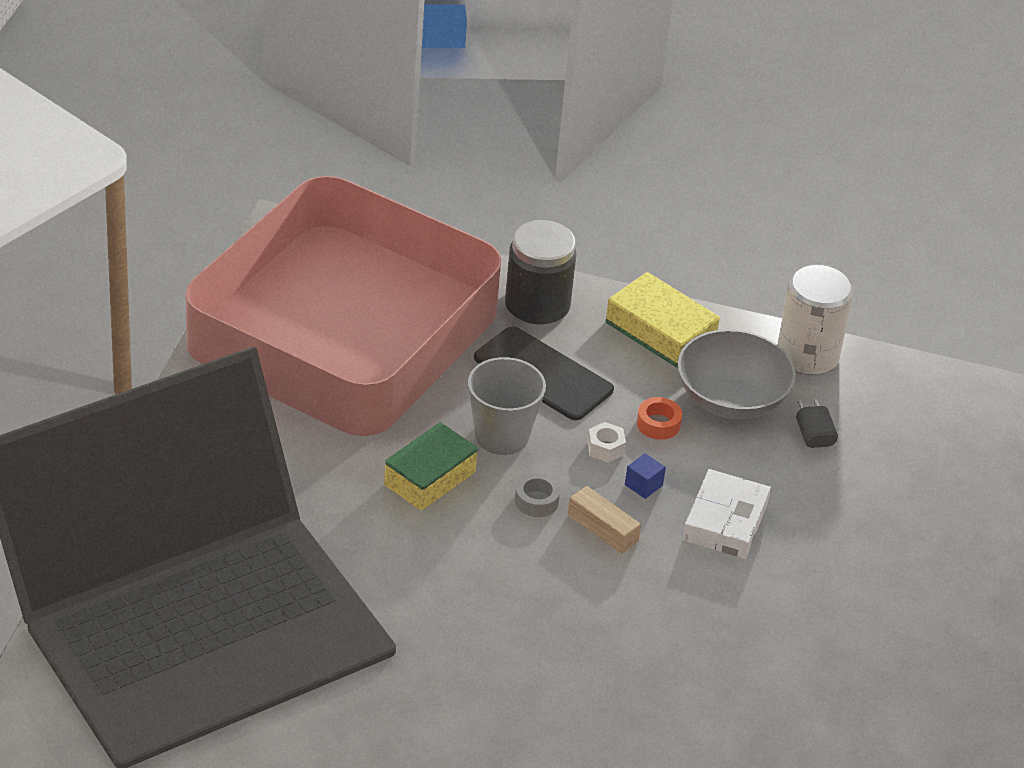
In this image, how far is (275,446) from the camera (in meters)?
2.75

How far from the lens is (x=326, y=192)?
3.11 metres

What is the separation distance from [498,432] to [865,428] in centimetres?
42.7

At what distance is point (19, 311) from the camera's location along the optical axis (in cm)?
421.4

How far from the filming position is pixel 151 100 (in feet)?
15.26

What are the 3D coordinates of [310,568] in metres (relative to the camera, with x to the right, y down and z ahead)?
(-0.210, 0.192, 2.718)

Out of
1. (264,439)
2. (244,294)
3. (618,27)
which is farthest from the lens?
(618,27)

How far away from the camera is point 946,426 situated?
2.97 meters

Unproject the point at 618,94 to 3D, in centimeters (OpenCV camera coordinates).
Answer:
(18.8, -51.2, 461.9)

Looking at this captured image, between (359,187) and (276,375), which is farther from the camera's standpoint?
(359,187)

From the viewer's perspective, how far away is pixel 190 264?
432.9 centimetres

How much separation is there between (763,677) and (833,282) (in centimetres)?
52.4

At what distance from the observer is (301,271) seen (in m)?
3.08

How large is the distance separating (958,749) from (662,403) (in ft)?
1.79

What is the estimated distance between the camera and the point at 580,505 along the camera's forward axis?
9.167 feet

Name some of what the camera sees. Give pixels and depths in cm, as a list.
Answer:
- phone (557, 371): 297.7 cm
- nut (605, 448): 287.3 cm

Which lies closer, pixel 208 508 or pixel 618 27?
pixel 208 508

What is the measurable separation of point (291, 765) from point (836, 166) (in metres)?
2.38
